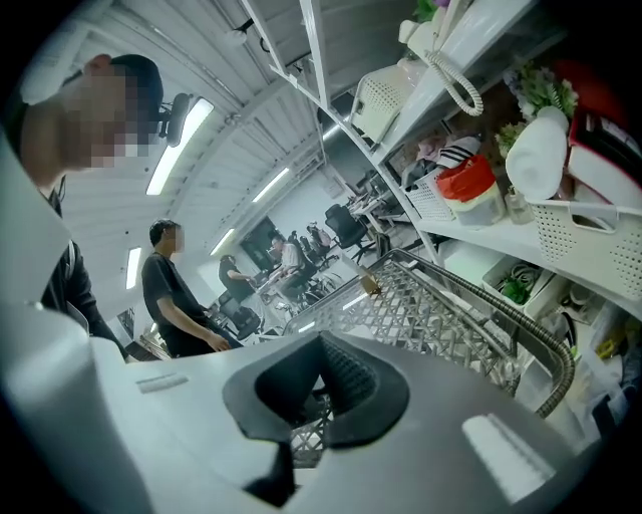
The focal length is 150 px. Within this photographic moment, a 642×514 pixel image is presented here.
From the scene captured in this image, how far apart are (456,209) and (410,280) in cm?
28.4

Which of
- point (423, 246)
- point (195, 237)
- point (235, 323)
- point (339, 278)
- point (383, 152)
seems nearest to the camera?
point (383, 152)

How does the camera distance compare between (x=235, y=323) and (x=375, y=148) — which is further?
(x=235, y=323)

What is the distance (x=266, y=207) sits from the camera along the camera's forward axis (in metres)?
4.151

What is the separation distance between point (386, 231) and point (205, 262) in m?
4.793

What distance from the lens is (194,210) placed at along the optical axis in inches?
97.30

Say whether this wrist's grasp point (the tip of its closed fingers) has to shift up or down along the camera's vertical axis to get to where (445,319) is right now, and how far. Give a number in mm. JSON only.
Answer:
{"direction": "down", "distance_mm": 66}

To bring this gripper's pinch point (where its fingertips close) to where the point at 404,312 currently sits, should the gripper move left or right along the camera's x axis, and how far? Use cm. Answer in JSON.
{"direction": "right", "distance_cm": 19.9}

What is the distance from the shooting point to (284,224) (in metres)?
4.213

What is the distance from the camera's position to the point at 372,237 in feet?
10.172

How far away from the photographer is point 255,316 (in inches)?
98.07

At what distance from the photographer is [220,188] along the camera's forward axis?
8.604ft

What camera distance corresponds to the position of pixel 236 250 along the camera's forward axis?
4141 mm

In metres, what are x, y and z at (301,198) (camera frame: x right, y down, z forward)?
(-0.571, -1.660, 4.171)

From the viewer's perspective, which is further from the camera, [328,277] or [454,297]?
[328,277]

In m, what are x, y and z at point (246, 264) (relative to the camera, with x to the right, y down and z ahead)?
(-2.175, 0.244, 4.129)

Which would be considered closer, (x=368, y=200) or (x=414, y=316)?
(x=414, y=316)

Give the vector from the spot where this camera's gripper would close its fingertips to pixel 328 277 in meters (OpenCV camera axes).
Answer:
(0.098, 0.220, 1.804)

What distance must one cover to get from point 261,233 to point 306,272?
2366 mm

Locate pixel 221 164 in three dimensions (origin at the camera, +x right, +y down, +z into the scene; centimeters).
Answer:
(-172.1, -158.2, 209.4)

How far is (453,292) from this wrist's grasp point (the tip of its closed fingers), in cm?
31.8

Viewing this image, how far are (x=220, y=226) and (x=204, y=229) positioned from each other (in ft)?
1.724

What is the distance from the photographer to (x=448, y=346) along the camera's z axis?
0.183m

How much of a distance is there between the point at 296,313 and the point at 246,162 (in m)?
2.937

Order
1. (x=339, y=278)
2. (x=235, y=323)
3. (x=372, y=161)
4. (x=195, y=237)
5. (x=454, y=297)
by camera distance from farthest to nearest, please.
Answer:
1. (x=195, y=237)
2. (x=235, y=323)
3. (x=339, y=278)
4. (x=372, y=161)
5. (x=454, y=297)

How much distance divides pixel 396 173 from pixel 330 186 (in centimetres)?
331.4

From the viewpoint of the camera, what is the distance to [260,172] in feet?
10.581
